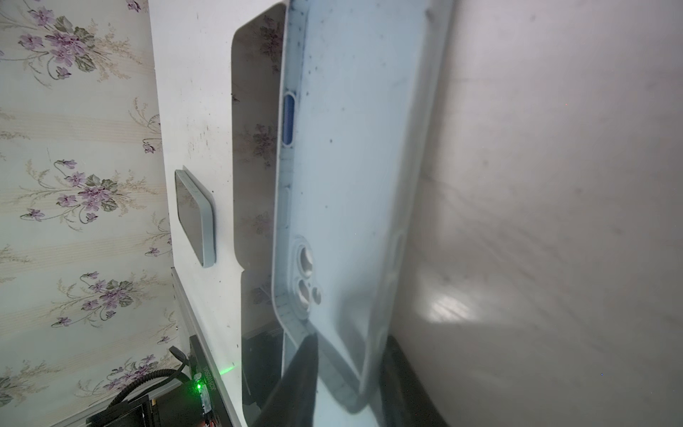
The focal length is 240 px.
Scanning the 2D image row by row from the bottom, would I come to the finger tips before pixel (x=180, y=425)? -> No.
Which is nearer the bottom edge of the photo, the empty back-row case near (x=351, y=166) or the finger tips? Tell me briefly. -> The finger tips are closer to the bottom edge than the empty back-row case near (x=351, y=166).
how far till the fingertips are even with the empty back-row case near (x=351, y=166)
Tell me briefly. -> 1.0 inches in the pointing direction.
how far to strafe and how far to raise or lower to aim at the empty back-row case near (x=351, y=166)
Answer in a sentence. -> Translate 0.1 inches to the right and 2.4 inches up.
